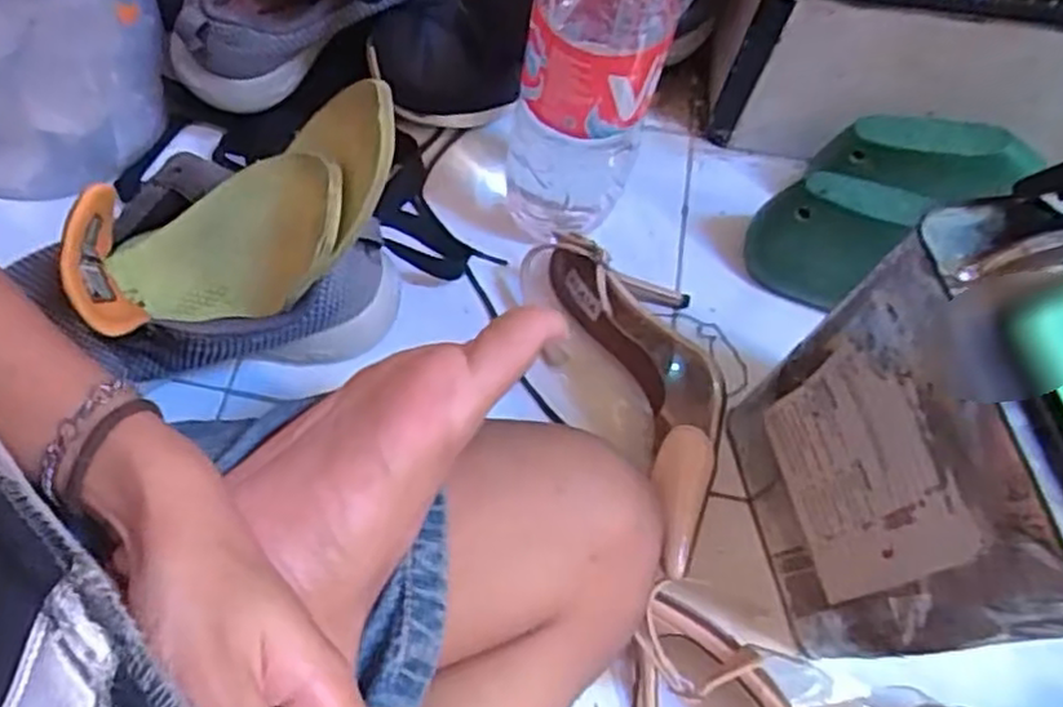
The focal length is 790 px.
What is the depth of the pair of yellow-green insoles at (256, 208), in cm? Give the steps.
Edges: (121, 294), (394, 106)
Physical span ≈ 20.2 cm
Span in the image = √((394 - 121)² + (294 - 106)²) = 331 px
Distance from the camera = focal length × physical span / span in the image = 790 × 20.2 / 331 = 48.2 cm
